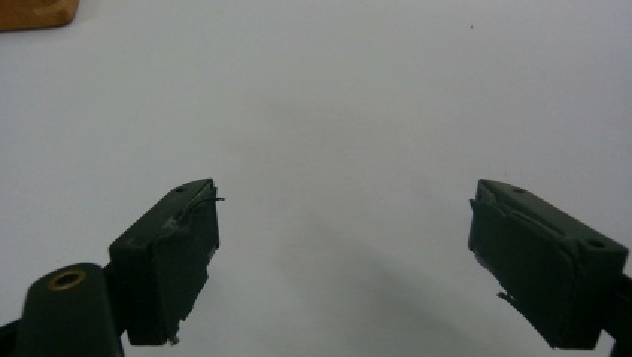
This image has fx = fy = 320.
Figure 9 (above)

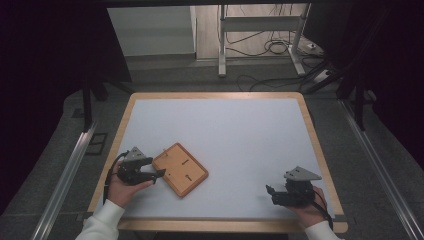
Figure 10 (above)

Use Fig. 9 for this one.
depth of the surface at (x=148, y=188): around 14.8 centimeters
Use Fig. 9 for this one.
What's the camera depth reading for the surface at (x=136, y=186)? around 14.8 centimeters
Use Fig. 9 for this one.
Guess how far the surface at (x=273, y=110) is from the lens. around 17.3 centimeters
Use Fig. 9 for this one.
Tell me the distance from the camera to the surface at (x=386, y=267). around 13.2 centimeters
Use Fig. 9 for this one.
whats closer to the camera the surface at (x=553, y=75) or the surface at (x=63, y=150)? the surface at (x=63, y=150)
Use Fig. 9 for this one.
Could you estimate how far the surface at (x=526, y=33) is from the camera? around 21.7 centimeters
